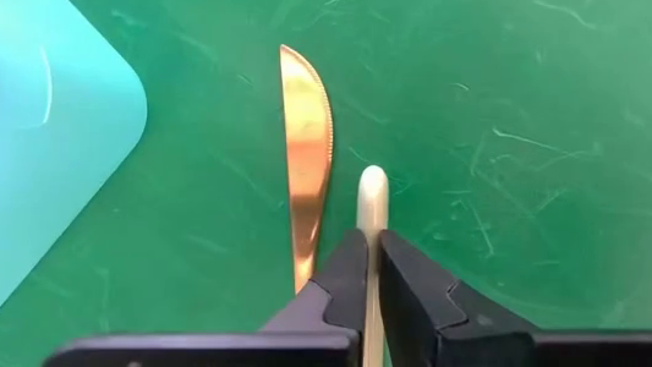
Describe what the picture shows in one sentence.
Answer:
A dark gripper holds a pale, slender, round-ended object beside a coppery knife on a scuffed green surface, with a turquoise object at the left.
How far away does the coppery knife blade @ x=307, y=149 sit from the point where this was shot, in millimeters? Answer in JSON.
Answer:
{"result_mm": 95}
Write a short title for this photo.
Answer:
Coppery Knife on Green
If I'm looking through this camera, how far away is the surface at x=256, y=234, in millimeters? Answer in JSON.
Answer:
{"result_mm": 99}
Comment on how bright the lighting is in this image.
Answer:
Bright enough to see clearly
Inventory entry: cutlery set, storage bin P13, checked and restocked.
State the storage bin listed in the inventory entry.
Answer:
P13
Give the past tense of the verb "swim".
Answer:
Swam
